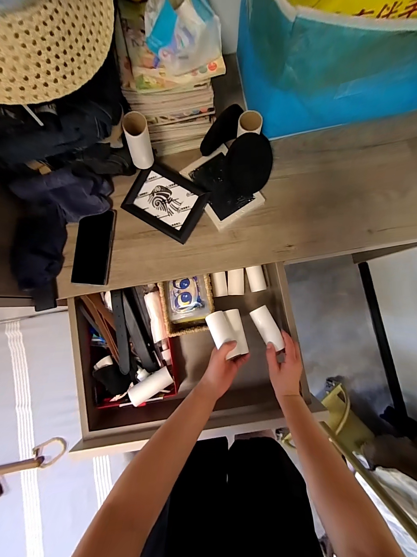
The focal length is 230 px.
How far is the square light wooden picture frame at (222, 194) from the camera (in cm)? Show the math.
Edges: (202, 156), (242, 217)
Actual size across the line of sight: about 15.6 cm
Apparent size = sqrt((242 - 202)^2 + (217 - 156)^2) = 73 px
Depth = focal length * actual size / apparent size = 230 * 15.6 / 73 = 49.2 cm
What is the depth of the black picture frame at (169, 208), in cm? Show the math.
Edges: (134, 181), (199, 219)
Actual size across the line of sight: about 16.4 cm
Apparent size = sqrt((199 - 134)^2 + (219 - 181)^2) = 75 px
Depth = focal length * actual size / apparent size = 230 * 16.4 / 75 = 50.3 cm
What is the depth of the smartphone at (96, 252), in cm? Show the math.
Edges: (98, 214), (88, 285)
Actual size across the line of sight: about 15.2 cm
Apparent size = sqrt((98 - 88)^2 + (285 - 214)^2) = 72 px
Depth = focal length * actual size / apparent size = 230 * 15.2 / 72 = 48.6 cm
